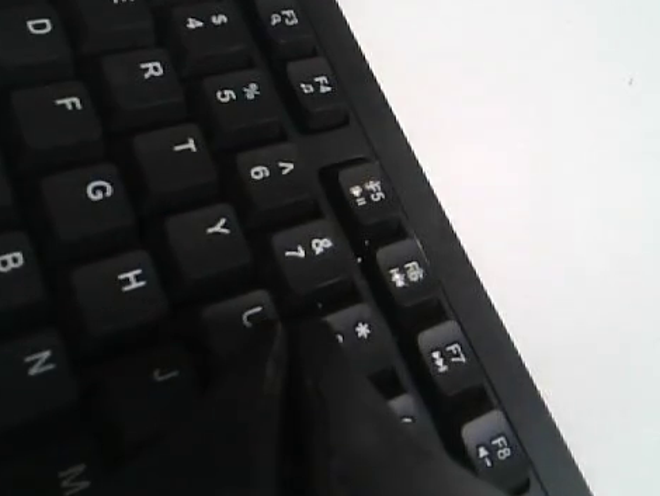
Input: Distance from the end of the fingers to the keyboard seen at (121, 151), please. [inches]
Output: 2.4in away.
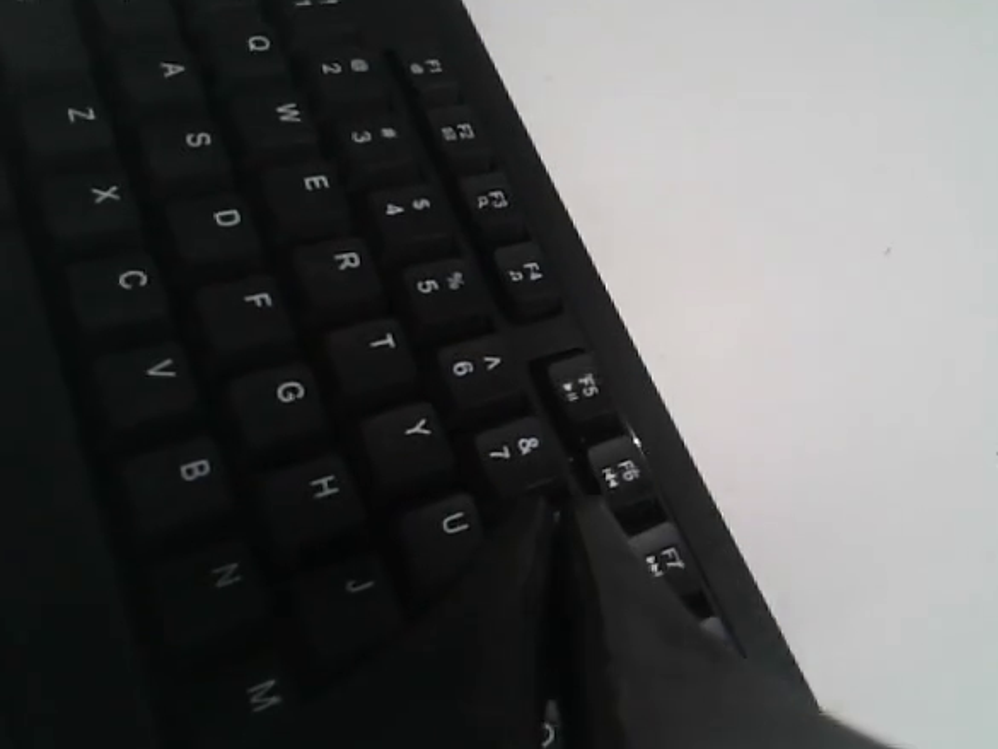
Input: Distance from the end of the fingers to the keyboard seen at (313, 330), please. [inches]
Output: 2.9in away.
